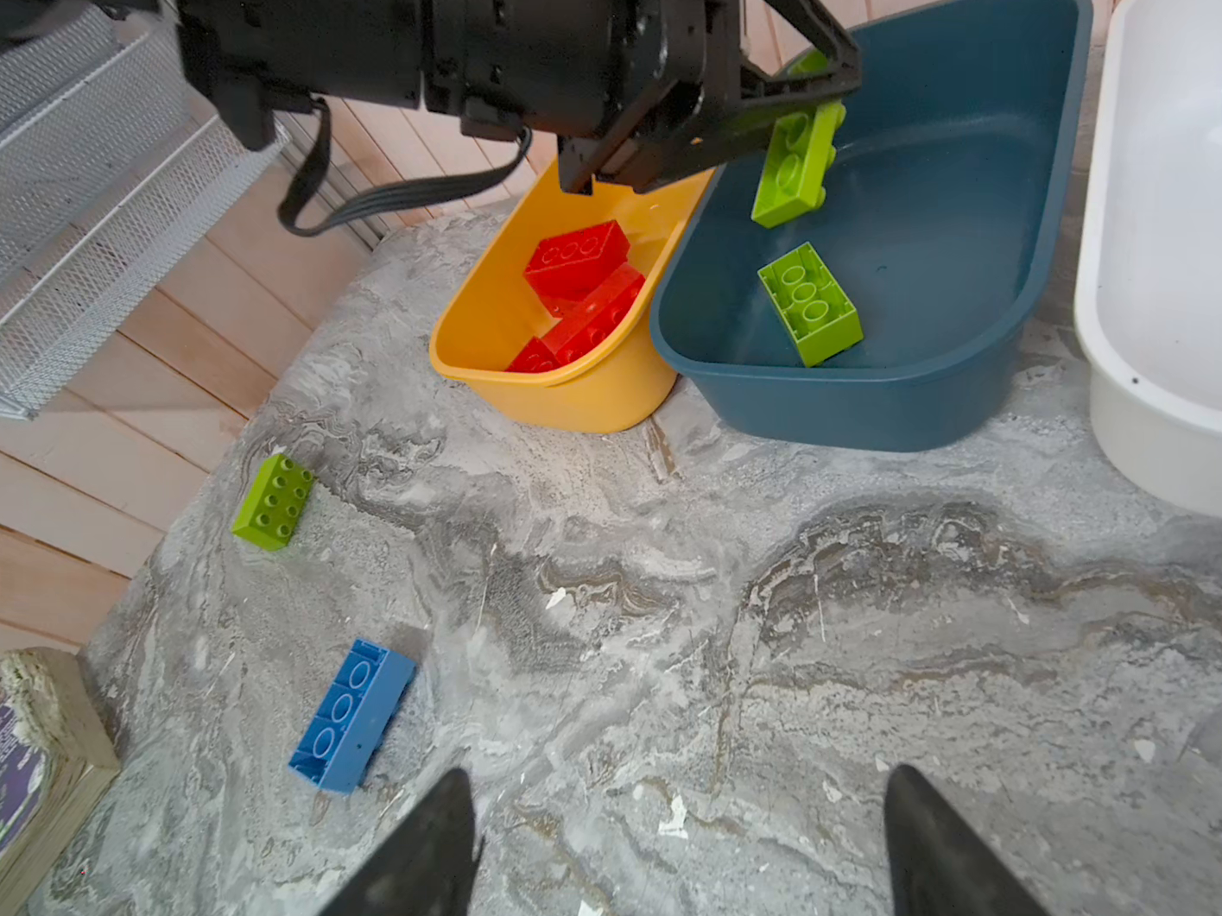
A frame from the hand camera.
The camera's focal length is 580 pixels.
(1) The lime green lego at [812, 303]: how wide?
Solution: 3.4cm
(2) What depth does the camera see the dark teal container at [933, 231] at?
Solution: 32.3cm
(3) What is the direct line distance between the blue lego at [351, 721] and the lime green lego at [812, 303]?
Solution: 30.9cm
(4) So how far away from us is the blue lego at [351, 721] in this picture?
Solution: 29.4cm
